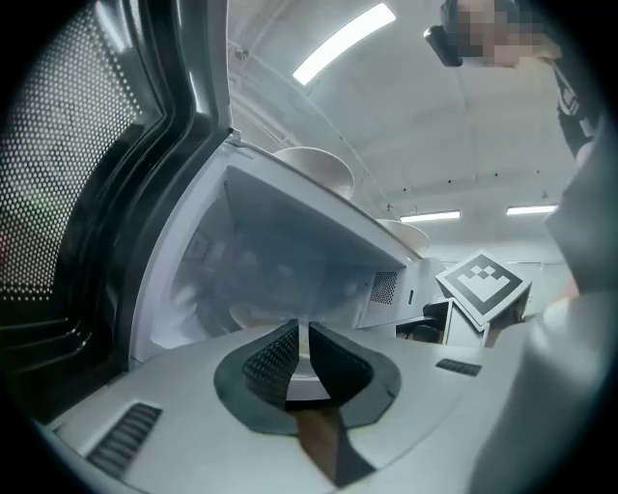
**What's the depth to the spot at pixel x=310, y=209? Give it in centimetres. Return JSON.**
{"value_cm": 15}

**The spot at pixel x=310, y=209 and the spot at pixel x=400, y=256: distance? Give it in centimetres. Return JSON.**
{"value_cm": 16}

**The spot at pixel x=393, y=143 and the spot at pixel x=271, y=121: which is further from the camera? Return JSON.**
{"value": "spot at pixel x=393, y=143"}

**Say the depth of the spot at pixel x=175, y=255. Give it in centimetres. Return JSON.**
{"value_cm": 10}

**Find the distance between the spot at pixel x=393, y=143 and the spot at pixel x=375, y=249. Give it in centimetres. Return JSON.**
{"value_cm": 316}

